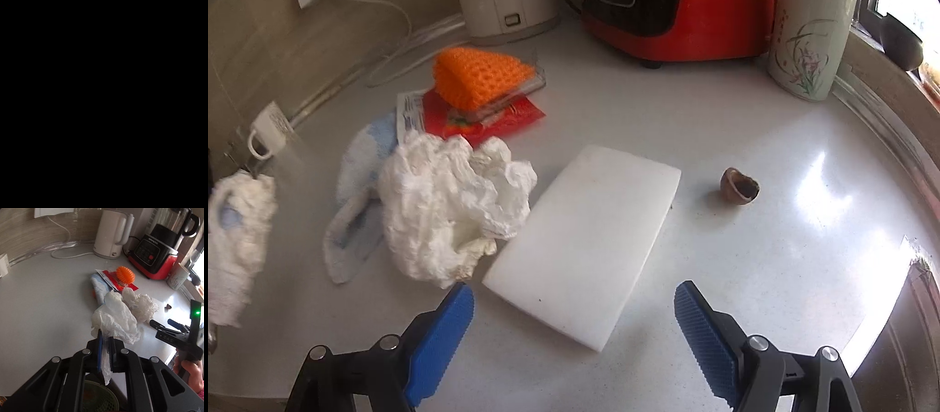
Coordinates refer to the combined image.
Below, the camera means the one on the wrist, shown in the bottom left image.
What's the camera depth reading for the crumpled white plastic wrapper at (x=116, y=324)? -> Approximately 134 mm.
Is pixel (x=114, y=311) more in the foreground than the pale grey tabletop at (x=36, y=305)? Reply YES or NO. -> YES
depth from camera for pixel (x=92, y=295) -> Roughly 280 mm.
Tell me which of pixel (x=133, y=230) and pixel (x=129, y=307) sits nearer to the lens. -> Looks like pixel (x=129, y=307).
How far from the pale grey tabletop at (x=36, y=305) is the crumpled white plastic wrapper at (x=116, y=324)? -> approx 228 mm
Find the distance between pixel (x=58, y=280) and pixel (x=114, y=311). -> Somewhere around 244 mm.
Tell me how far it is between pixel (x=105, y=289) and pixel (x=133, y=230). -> Roughly 412 mm.
